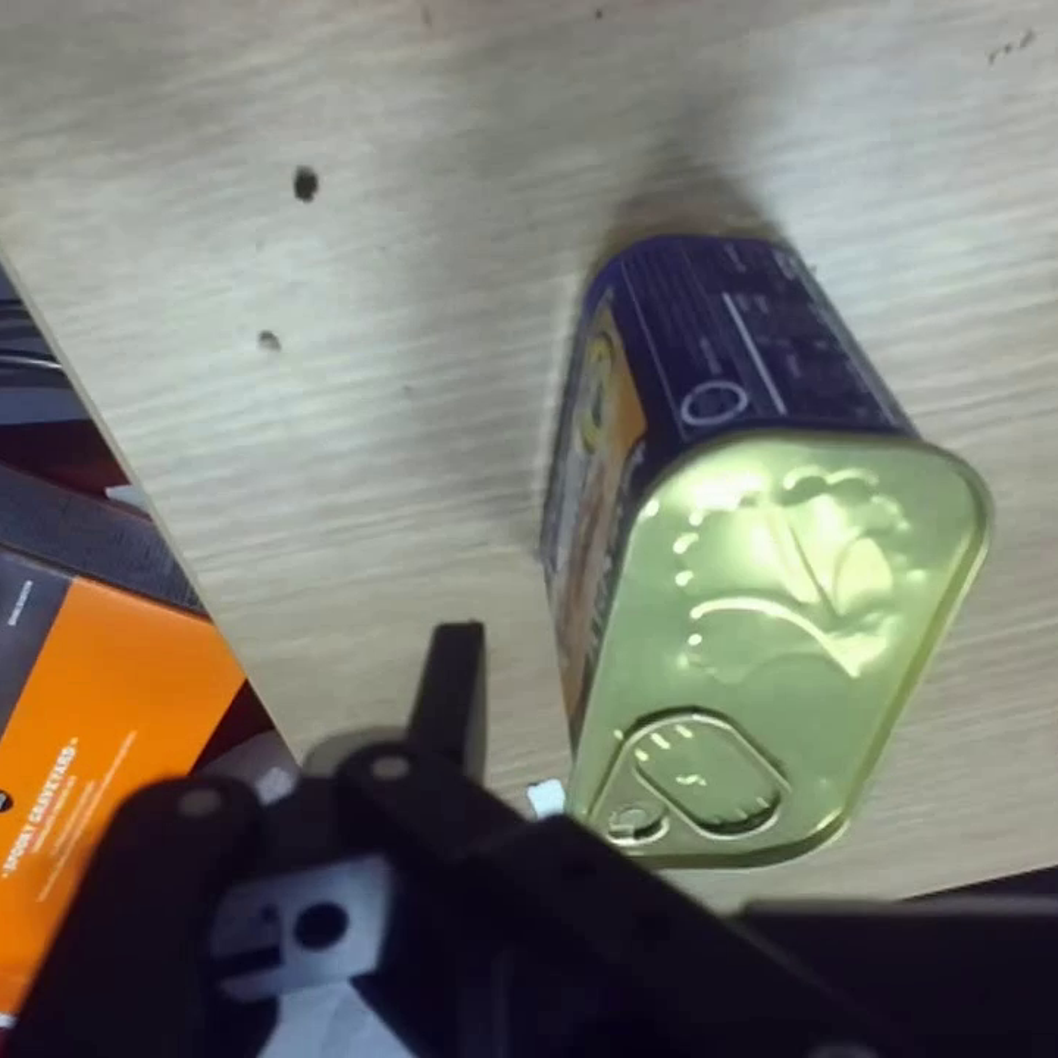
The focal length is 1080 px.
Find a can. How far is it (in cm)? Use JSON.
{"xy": [789, 588], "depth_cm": 16.1}
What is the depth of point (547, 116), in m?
0.190
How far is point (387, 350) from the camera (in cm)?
21.4
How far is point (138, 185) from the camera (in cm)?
18.9
